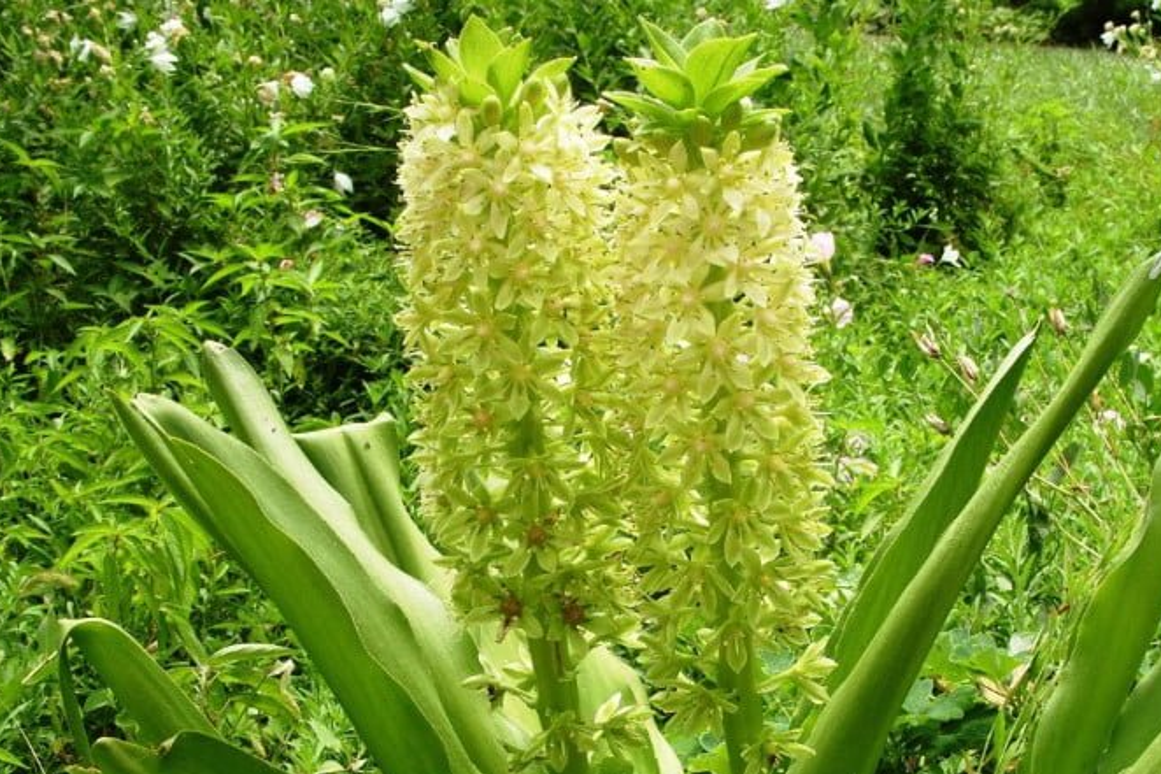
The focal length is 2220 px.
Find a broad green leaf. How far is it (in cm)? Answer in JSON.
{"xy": [1142, 585], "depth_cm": 110.0}
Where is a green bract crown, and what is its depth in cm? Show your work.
Position in the image: (700, 86)
Edges: (607, 93), (781, 113)
Apparent span = √((781 - 607)² + (113 - 93)²) = 175 px
Physical span ≈ 7.2 cm
Depth = focal length · physical span / apparent span = 2220 · 7.2 / 175 = 91.3 cm
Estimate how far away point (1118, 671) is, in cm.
112.5
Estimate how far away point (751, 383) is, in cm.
92.6
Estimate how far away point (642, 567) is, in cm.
100.1
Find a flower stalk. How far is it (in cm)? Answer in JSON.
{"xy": [518, 406], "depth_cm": 92.0}
